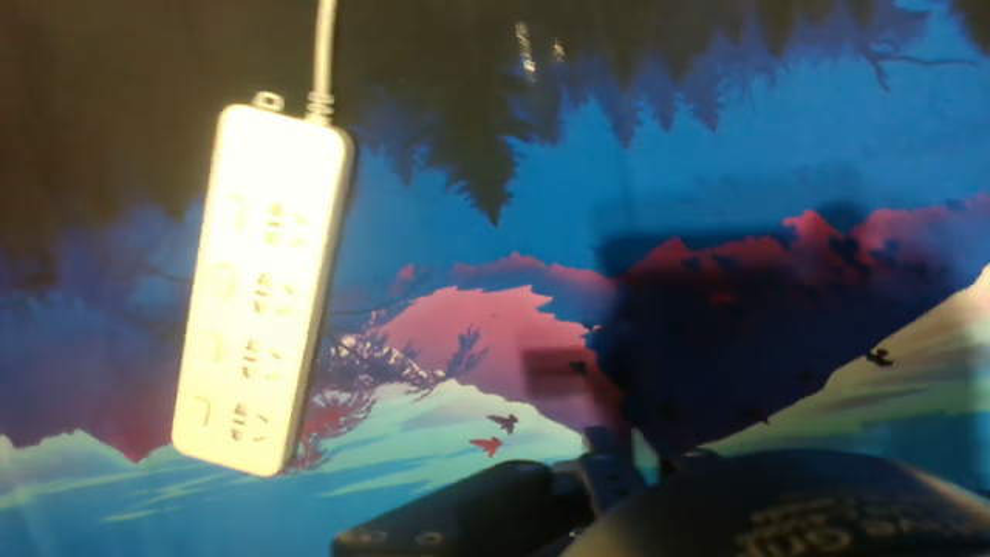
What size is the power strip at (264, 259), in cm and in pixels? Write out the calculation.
Actual size ~ 21.7 cm
Endpoints: (228, 467), (290, 118)
Size in pixels = sqrt((290 - 228)**2 + (467 - 118)**2) = 354 px
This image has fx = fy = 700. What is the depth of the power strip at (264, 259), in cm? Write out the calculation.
Distance = focal length * actual size / size in pixels = 700 * 21.7 / 354 = 42.9 cm
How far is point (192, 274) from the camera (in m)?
0.441
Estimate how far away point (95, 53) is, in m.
0.416
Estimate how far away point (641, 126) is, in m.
0.399
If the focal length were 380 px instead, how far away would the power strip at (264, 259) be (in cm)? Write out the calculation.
Distance = focal length * actual size / size in pixels = 380 * 21.7 / 354 = 23.3 cm
